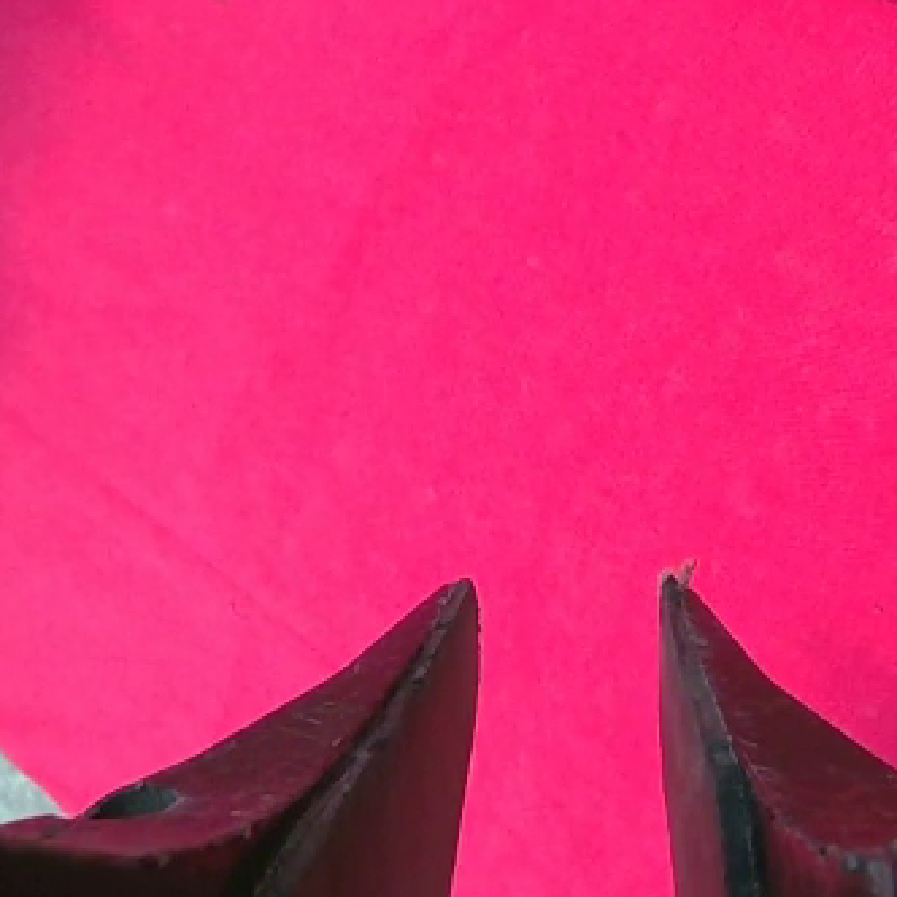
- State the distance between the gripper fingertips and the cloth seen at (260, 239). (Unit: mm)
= 165
